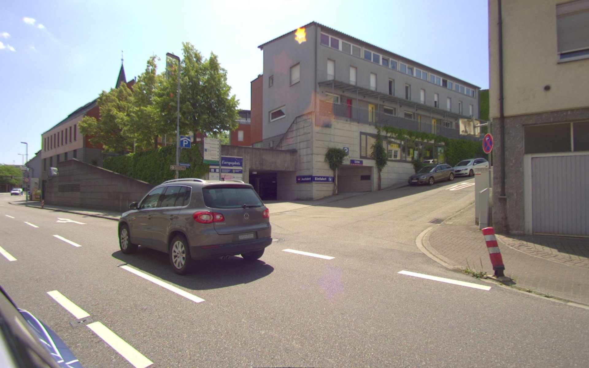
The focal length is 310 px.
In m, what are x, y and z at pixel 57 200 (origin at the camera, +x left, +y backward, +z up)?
(23.78, -31.27, -1.73)

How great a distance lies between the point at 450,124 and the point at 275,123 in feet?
68.4

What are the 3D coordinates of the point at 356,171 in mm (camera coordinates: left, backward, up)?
(-5835, -27035, 945)

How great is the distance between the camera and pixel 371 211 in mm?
13775

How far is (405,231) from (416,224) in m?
1.21

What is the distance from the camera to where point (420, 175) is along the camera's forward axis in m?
23.4

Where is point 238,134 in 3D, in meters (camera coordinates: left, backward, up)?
(9.02, -53.89, 8.23)

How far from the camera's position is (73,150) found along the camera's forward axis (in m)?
34.8

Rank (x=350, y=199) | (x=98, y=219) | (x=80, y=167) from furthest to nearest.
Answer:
1. (x=80, y=167)
2. (x=350, y=199)
3. (x=98, y=219)

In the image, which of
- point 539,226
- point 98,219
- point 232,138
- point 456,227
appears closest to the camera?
point 539,226

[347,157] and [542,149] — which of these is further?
[347,157]

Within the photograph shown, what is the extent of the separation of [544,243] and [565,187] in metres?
1.79

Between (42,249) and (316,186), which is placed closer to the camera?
(42,249)

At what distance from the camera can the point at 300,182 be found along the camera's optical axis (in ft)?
73.2

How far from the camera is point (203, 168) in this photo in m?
18.8

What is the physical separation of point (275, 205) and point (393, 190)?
18885 mm

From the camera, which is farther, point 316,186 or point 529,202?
point 316,186

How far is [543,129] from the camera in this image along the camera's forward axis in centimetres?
821

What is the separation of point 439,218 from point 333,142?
11.8m

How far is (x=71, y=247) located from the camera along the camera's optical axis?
785 cm

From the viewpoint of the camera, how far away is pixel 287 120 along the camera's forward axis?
26.5 m

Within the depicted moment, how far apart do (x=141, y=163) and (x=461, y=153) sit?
101ft

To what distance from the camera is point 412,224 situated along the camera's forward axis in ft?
34.7
